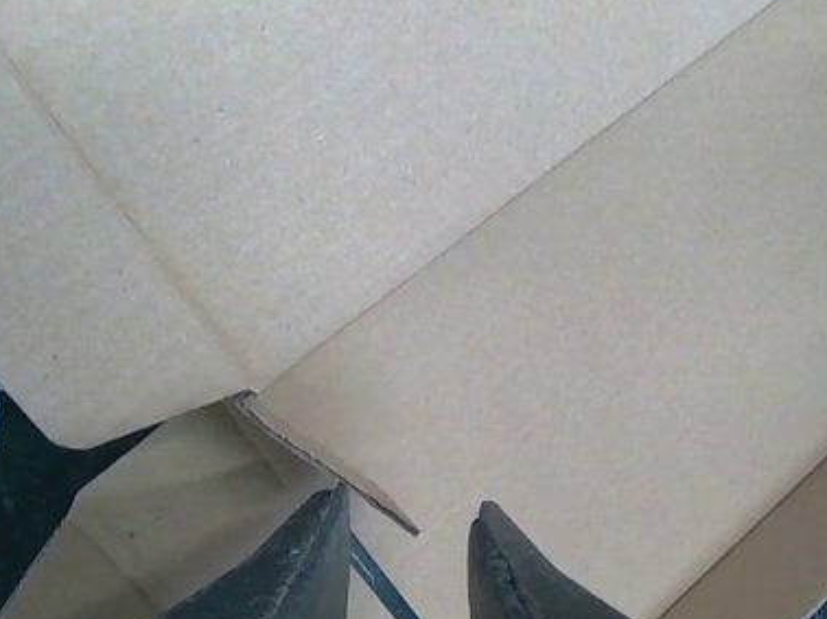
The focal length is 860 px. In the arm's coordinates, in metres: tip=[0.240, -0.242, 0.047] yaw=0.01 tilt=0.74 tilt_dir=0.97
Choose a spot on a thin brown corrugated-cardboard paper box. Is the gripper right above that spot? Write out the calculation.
Thin brown corrugated-cardboard paper box: pixel (709, 348)
Where the gripper would land: (343, 469)
Error right in the picture ≈ 0.097 m
Error up in the picture ≈ 0.015 m
Picture right, in the arm's axes = (cos(yaw), sin(yaw)) = (cos(0.01), sin(0.01)) = (1.000, 0.010)
Picture up, in the arm's axes = (-sin(yaw), cos(yaw)) = (-0.010, 1.000)
Move = error right × picture right + error up × picture up = 0.097 × (1.000, 0.010) + 0.015 × (-0.010, 1.000) = (0.097, 0.016) m
Goal = tip + move = (0.240, -0.242) + (0.097, 0.016) = (0.337, -0.226) m
Length of the move = √(0.097² + 0.016²) = 0.098 m
Lined up (within 0.02 m)? 0.098 ≥ 0.02, so no
